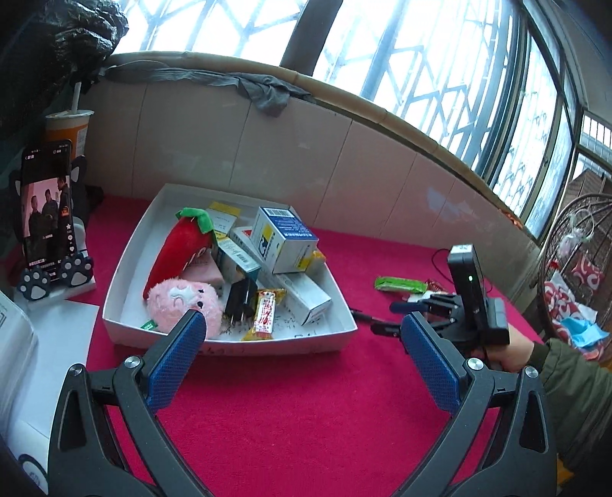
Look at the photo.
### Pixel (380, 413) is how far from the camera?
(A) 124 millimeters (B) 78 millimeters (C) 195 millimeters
C

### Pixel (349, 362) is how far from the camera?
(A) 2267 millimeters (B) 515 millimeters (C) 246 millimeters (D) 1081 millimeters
C

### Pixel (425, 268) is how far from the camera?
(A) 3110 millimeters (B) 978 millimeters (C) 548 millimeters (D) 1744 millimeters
C

